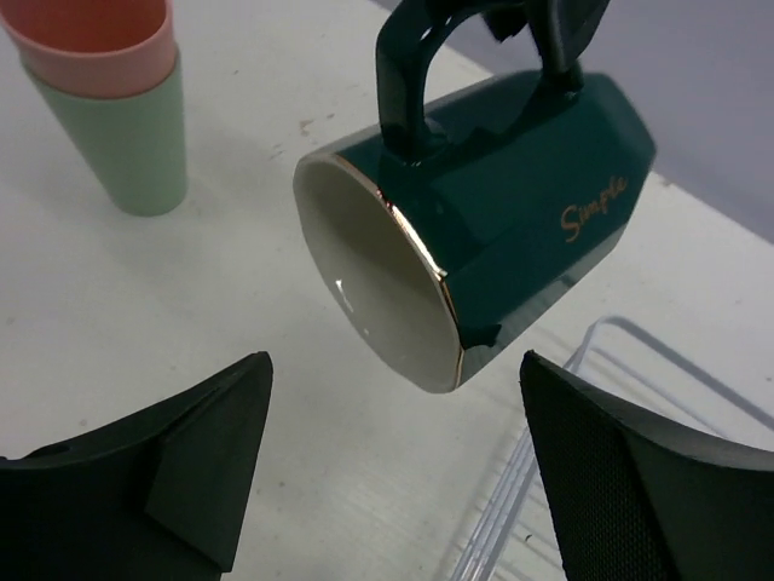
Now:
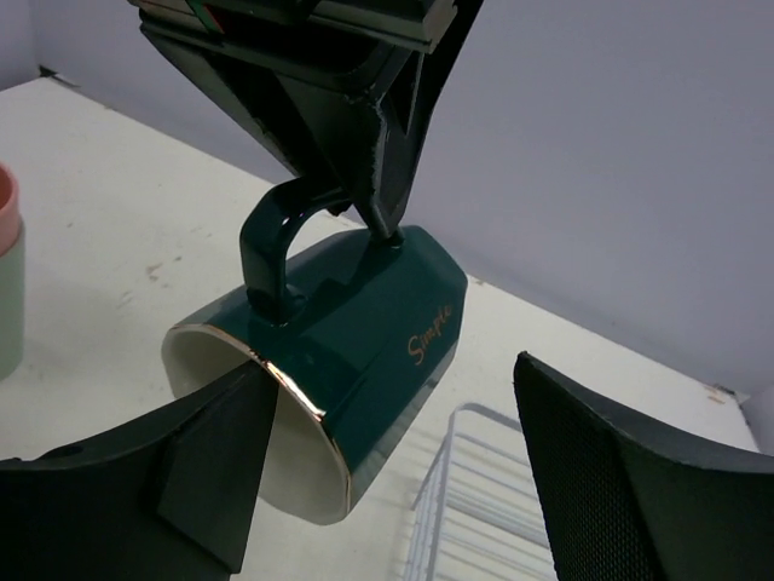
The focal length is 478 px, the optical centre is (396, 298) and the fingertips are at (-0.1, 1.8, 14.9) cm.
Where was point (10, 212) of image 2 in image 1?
[165, 36]
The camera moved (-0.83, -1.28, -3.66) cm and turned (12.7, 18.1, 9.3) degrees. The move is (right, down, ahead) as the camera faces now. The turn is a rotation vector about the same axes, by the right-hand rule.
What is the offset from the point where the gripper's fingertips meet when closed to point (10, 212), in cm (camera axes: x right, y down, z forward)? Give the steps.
Same point in image 1: (165, 36)
Lens distortion: small
Without the rotation = (165, 36) rotated by (-12.7, -18.1, -9.3) degrees = (-68, 173)
Shift in x = -68 − 10 = -78 px
Pixels from centre = -68 − 396 = -464 px
Depth = (focal length × move right − pixels from centre × move ahead) ÷ shift = (478 × (-0.83) − (-464) × (-3.66)) ÷ (-78) = (-396.74 − 1698.24) ÷ (-78) = -2094.98 ÷ (-78) = 26.9 cm
Right of the camera ≈ -22.1 cm
Down from the camera ≈ -4.9 cm
From the fingertips = (right, down, depth) − fingertips = (-22.1, -4.9, 26.9) − (-0.1, 1.8, 14.9) = (-22.0, -6.7, 12.0) cm
Between the fingers? no
